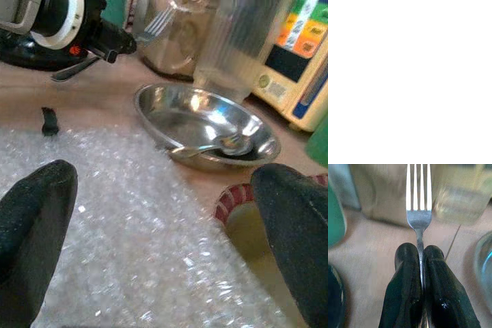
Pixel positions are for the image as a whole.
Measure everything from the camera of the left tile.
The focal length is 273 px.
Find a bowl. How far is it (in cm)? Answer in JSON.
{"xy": [206, 126], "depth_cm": 34.4}
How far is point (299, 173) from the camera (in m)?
0.086
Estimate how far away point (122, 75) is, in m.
0.422
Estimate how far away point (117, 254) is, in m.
0.150
